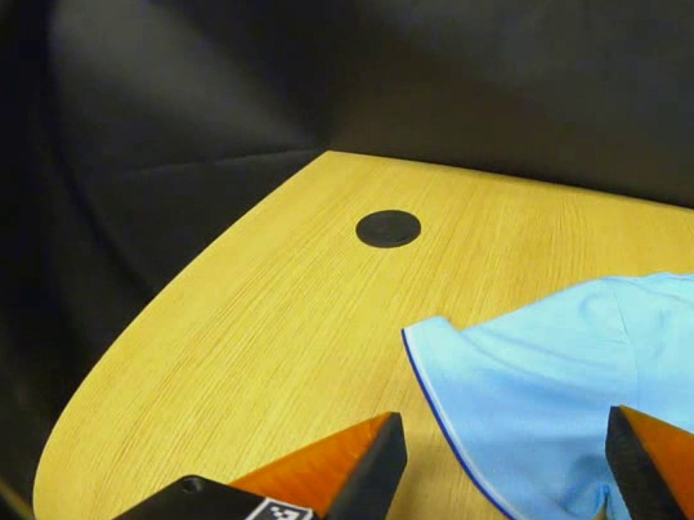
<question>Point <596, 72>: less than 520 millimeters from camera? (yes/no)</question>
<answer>Yes</answer>
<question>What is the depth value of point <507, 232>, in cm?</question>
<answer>32.4</answer>
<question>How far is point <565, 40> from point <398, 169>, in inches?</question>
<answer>8.8</answer>
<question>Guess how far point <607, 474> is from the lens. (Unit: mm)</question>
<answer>141</answer>
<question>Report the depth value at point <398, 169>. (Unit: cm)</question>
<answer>42.7</answer>
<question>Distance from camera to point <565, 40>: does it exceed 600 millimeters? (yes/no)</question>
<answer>No</answer>
